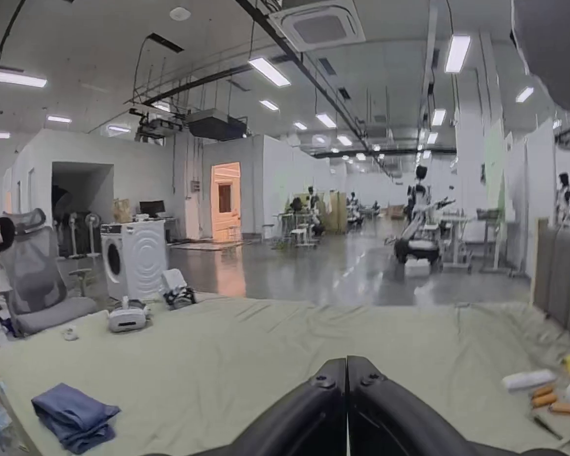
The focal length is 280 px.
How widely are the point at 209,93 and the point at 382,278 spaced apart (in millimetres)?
7041

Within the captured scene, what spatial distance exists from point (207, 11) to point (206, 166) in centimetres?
448.4

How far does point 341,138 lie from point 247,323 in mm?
7421

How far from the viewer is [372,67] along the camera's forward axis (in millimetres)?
6662

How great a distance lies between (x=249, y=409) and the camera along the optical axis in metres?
0.553

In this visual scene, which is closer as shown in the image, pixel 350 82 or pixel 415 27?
pixel 415 27

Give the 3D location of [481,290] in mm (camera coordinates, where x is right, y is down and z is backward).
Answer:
(2086, 682, -2411)

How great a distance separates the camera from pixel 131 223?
8.828ft

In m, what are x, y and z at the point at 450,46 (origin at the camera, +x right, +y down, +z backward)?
(2.339, -2.878, -3.146)

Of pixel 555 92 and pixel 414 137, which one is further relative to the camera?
pixel 414 137

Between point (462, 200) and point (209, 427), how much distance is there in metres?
5.964

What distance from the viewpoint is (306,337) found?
35.88 inches

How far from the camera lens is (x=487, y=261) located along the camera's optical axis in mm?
3564

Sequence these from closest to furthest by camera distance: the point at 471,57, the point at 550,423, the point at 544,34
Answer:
the point at 550,423
the point at 544,34
the point at 471,57

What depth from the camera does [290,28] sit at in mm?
3072

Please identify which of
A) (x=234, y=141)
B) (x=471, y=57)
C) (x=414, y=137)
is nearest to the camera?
(x=471, y=57)

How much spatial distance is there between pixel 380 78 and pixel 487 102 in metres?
3.197

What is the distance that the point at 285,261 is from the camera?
493.5 cm

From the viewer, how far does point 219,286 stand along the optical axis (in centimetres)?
360.3

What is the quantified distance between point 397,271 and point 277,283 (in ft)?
5.557

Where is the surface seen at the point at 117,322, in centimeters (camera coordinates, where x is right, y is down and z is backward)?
(-69.4, 35.9, -97.3)

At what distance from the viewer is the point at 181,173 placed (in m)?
7.860
